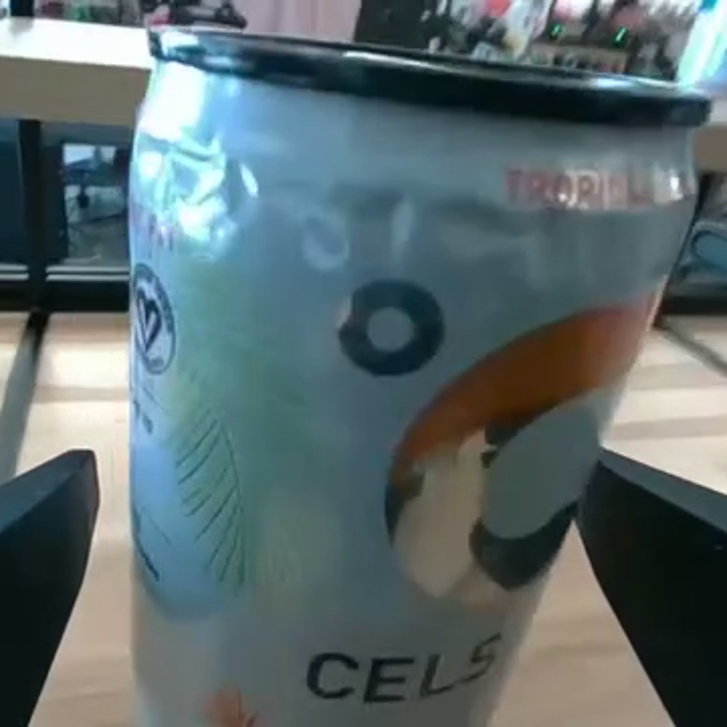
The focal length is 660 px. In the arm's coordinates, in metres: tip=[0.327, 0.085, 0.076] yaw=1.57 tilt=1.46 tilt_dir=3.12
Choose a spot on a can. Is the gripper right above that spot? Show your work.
Can: at (396, 384)
Spot straight below the gripper: below the image
Error right in the image: about -0.006 m
Error up in the image: about -0.043 m (measured parallel to the ground, though from here the point appears above the landing spot)
Image right, in the arm's axes = (cos(yaw), sin(yaw)) = (cos(1.57), sin(1.57)) = (0.001, 1.000)
Image up, in the arm's axes = (-sin(yaw), cos(yaw)) = (-1.000, 0.001)
Move = error right * image right + error up * image up = -0.006 * (0.001, 1.000) + (-0.043) * (-1.000, 0.001) = (0.043, -0.006) m
Target = tip + move = (0.327, 0.085) + (0.043, -0.006) = (0.370, 0.079) m
Distance to move = sqrt(0.043^2 + (-0.006)^2) = 0.043 m
Lined up (within 0.02 m)? 0.043 >= 0.02, so no
